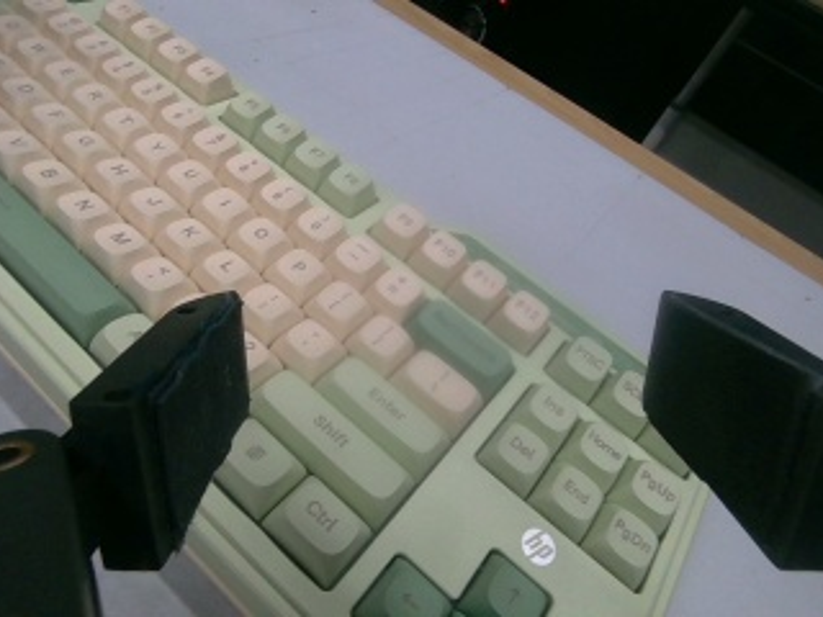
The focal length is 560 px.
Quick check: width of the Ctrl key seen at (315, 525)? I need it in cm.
2.1
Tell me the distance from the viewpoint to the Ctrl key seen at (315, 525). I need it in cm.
13.7
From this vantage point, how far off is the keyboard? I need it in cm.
16.1
